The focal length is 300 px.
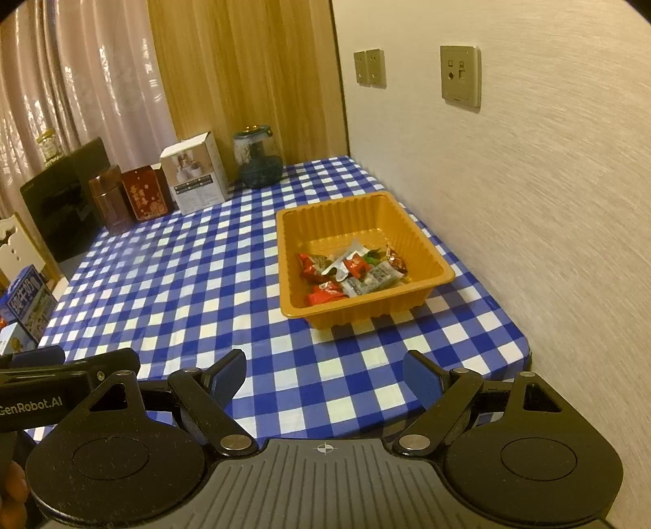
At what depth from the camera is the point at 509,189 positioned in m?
0.313

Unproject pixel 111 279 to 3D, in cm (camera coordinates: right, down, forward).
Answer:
(-49.8, -0.4, 58.7)

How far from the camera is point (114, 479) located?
0.122 feet

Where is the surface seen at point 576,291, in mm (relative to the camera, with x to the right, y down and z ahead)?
(268, 11, 242)

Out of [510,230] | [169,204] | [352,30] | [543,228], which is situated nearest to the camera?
[543,228]

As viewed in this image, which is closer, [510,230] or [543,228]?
[543,228]

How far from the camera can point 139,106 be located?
128.1cm

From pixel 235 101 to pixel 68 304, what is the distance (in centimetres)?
70.5

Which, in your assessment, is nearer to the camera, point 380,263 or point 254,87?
point 380,263

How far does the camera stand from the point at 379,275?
438mm

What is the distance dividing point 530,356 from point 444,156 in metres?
0.330

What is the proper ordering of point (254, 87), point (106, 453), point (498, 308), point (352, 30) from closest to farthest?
point (106, 453) → point (498, 308) → point (352, 30) → point (254, 87)

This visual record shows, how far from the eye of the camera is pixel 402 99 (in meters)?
0.498

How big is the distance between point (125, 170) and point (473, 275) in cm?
189.9

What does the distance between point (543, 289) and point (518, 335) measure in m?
0.077

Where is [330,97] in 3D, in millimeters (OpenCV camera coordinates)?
(19, -556, 801)

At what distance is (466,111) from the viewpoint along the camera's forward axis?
339mm

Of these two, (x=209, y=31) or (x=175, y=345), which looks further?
(x=209, y=31)

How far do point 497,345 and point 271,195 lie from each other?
25.28 inches

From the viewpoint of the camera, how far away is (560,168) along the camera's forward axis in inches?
8.79

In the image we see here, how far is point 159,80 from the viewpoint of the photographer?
1212 millimetres

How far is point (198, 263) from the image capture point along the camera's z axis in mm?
582

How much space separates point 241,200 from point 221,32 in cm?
50.7
